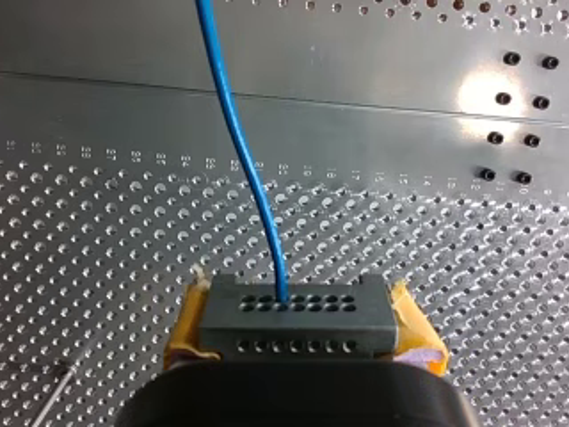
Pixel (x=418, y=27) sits 16 inches from the camera.
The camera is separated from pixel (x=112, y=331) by 19 inches.
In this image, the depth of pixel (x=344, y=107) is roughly 17 inches.
